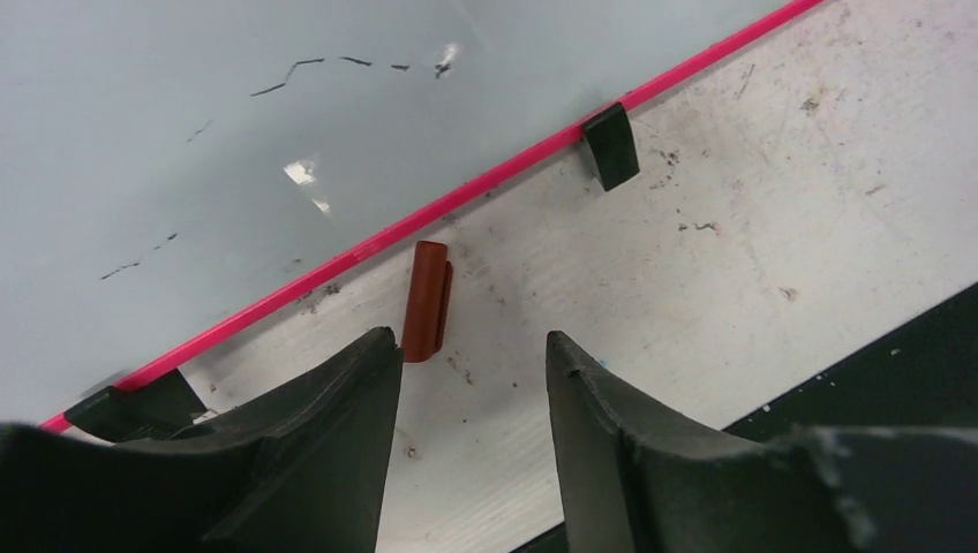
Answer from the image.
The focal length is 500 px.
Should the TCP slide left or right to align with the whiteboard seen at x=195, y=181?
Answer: left
